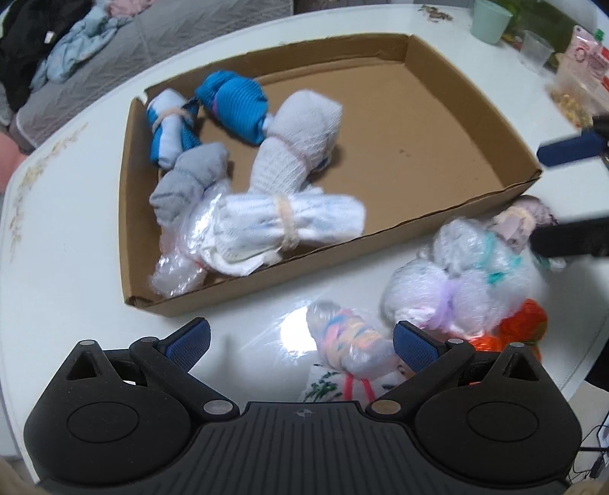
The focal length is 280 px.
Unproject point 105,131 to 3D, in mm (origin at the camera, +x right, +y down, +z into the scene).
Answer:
(-259, -167, 277)

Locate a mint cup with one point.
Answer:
[488,21]

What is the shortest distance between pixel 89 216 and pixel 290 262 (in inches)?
9.02

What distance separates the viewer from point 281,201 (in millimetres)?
155

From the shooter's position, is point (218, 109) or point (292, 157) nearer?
point (292, 157)

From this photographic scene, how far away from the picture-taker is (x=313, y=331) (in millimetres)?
178

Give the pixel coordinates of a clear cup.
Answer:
[537, 50]

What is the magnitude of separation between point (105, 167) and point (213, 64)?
163 millimetres

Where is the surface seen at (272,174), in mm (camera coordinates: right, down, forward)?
(-21, -55, 182)

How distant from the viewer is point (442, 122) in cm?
24.1

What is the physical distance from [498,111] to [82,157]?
0.46 metres

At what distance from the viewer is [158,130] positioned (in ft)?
0.69

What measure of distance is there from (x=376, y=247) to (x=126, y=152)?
0.684 feet

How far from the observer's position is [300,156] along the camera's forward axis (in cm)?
18.7

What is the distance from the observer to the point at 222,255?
0.512ft

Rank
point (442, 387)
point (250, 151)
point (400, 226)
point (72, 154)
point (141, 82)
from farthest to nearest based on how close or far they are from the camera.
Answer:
1. point (141, 82)
2. point (72, 154)
3. point (250, 151)
4. point (400, 226)
5. point (442, 387)

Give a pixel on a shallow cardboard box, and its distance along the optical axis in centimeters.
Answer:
(437, 95), 25.2 centimeters

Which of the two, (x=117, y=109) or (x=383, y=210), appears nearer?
(x=383, y=210)

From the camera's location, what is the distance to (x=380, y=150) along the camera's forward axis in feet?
0.75

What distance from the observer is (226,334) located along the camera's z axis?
0.19 meters
